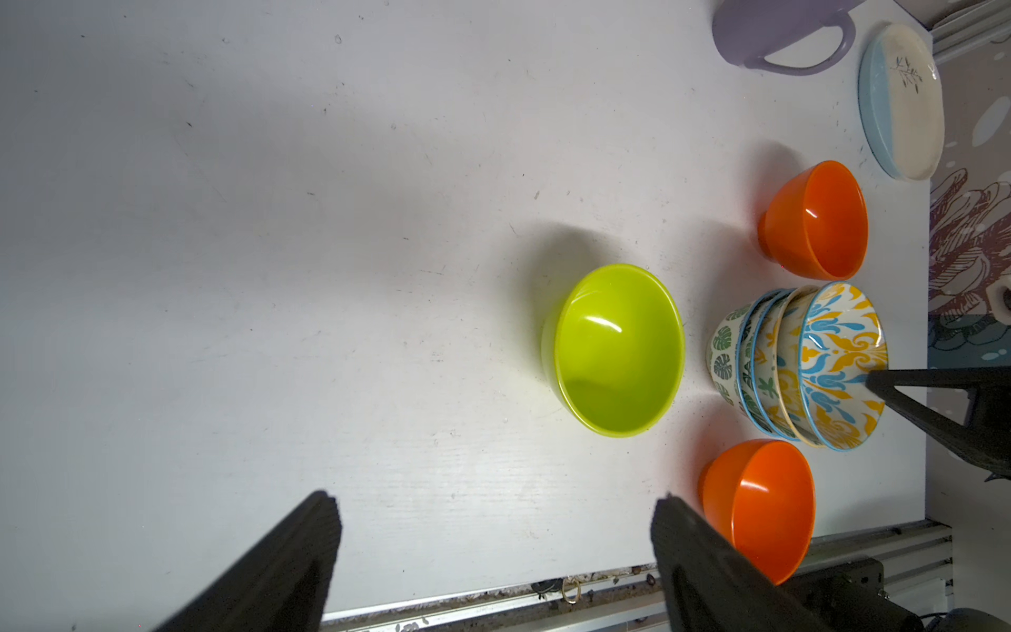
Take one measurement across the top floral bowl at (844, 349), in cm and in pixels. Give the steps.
Actual size ≈ 12.3 cm
Opposite edges: (841, 282), (845, 449)
Size in the image = √((845 − 841)² + (449 − 282)²) = 167 px
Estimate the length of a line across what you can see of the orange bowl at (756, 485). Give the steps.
Actual size ≈ 10.5 cm
Opposite edges: (720, 455), (810, 540)
Size in the image = √((810 − 720)² + (540 − 455)²) = 124 px
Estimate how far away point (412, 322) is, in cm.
24.8
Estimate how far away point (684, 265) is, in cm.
34.5
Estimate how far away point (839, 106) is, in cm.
45.7
